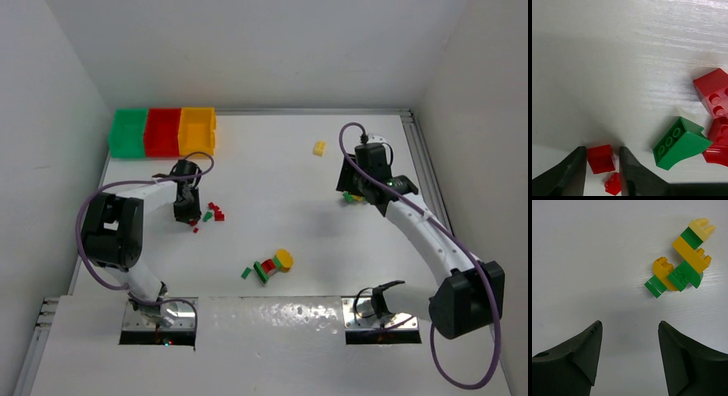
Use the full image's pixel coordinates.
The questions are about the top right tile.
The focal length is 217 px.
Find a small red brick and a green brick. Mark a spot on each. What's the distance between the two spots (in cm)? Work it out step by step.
Small red brick: at (600, 159), depth ~ 14.6 cm
Green brick: at (679, 143), depth ~ 12.8 cm
Difference in the image plane ~ 4.9 cm
Depth difference = 14.6 - 12.8 = 1.8 cm
Straight-line distance = sqrt(difference in the image plane**2 + depth difference**2) = sqrt(4.9**2 + 1.8**2) = 5.2 cm
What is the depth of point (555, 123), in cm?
14.0
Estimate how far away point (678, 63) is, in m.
0.116
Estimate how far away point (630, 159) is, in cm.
11.4
